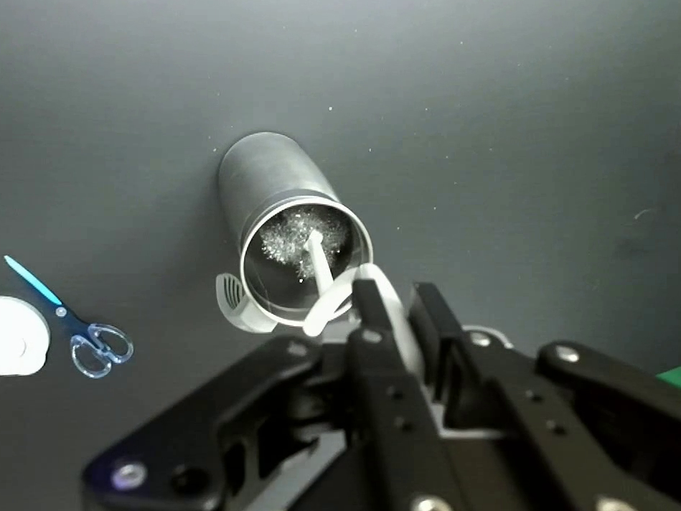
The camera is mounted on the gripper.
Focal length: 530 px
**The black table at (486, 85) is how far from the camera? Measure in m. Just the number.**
0.558

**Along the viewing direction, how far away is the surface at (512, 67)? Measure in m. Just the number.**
0.558

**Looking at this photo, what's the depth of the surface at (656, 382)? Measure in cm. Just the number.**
11.6

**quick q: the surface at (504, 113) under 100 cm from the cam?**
Yes

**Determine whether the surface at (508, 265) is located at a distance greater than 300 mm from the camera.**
Yes

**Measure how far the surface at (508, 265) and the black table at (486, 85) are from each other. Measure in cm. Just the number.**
21.7

